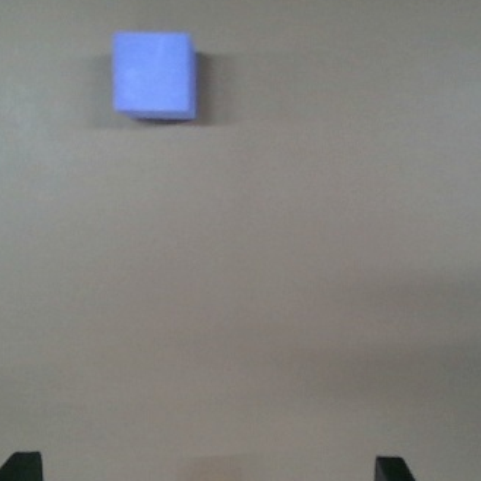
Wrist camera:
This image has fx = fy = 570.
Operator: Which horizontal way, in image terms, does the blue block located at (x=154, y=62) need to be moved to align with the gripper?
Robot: right
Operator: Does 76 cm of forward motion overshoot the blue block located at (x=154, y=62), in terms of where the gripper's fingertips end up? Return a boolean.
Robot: true
